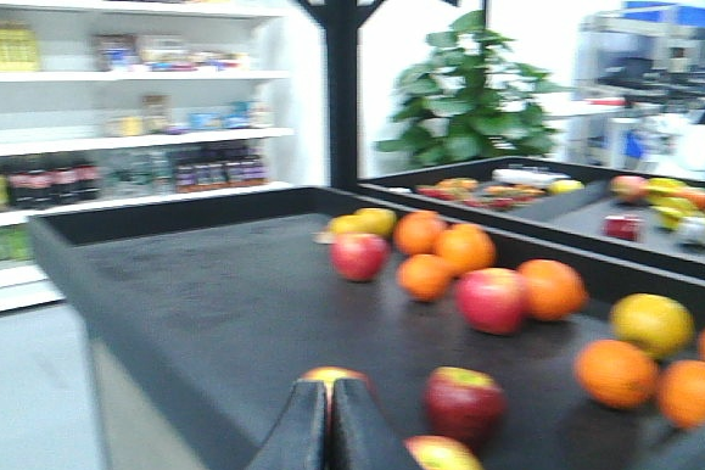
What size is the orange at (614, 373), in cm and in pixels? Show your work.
True span ~ 7.2 cm
Opposite edges: (592, 396), (640, 349)
Span in pixels = sqrt((640 - 592)**2 + (396 - 349)**2) = 67 px
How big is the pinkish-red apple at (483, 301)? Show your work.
True span ~ 9.4 cm
Opposite edges: (455, 301), (525, 301)
Span in pixels = 525 - 455 = 70 px
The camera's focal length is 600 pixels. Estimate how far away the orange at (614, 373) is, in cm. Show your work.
Distance from the camera = focal length * true span / span in pixels = 600 * 7.2 / 67 = 64.5 cm
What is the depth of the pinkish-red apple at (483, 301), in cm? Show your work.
Distance from the camera = focal length * true span / span in pixels = 600 * 9.4 / 70 = 80.6 cm
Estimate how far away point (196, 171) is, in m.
3.142
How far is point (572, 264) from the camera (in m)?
1.019
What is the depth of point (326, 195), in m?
1.557
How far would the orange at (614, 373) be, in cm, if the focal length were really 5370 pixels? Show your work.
Distance from the camera = focal length * true span / span in pixels = 5370 * 7.2 / 67 = 577.1 cm
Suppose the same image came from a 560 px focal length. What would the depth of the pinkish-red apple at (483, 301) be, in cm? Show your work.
Distance from the camera = focal length * true span / span in pixels = 560 * 9.4 / 70 = 75.2 cm
